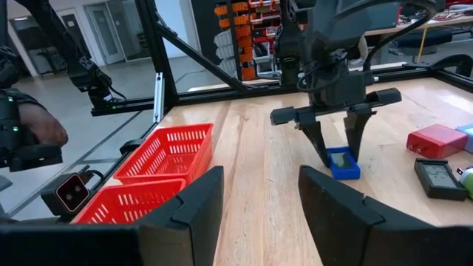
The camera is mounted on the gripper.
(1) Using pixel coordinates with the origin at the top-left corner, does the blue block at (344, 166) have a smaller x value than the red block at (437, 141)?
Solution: yes
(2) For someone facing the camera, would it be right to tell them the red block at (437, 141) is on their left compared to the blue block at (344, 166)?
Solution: yes
